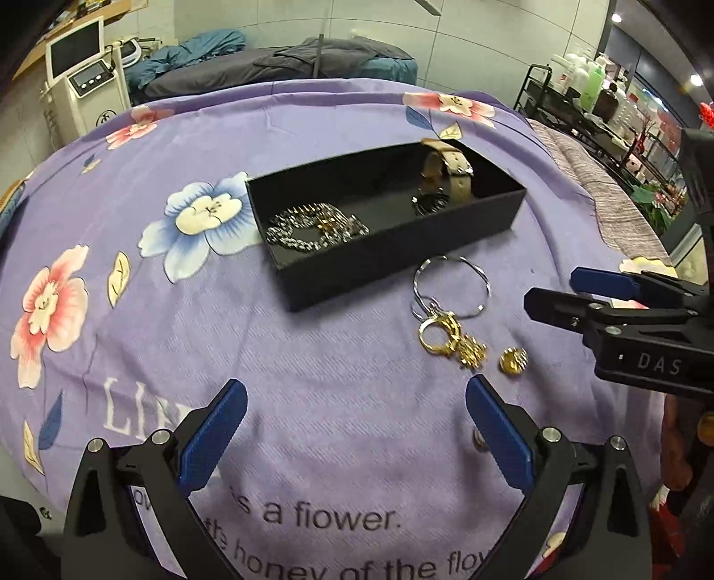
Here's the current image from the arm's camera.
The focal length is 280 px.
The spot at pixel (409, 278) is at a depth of 174mm.
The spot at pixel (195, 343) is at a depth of 141mm.
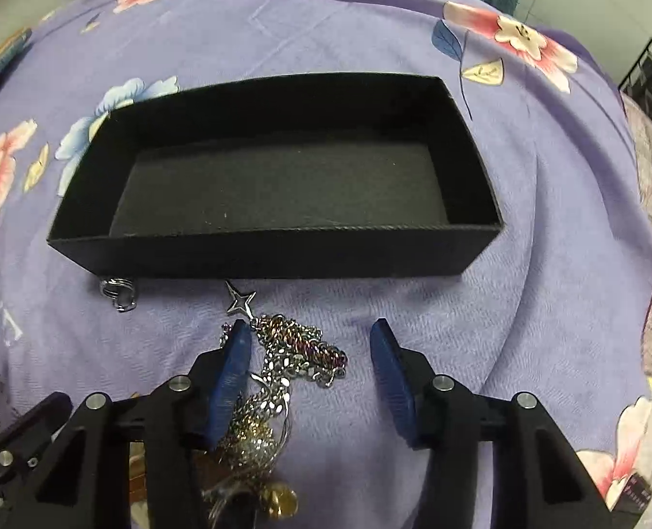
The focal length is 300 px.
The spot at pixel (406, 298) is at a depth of 124mm.
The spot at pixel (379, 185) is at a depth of 148mm.
